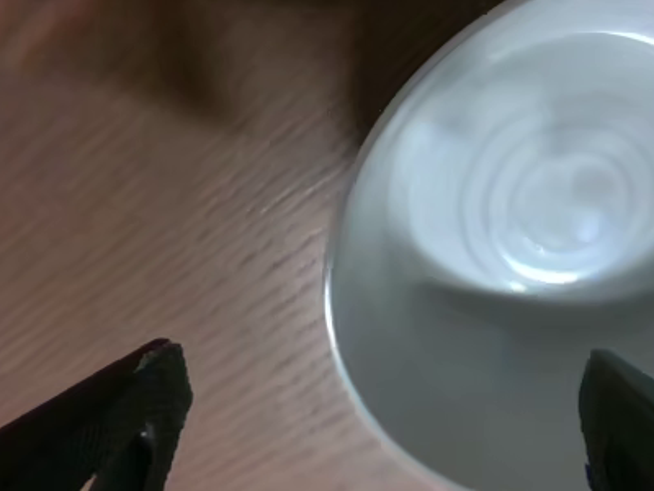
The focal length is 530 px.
**Does the extended centerline of the gripper come within 25 millimetres of the pale grey bowl near (576,213)? (Y/N)**
N

**how far in front of the tool tip is the pale grey bowl near (576,213), along the approach
(Unit: millimetres)**
Estimated 52 millimetres.

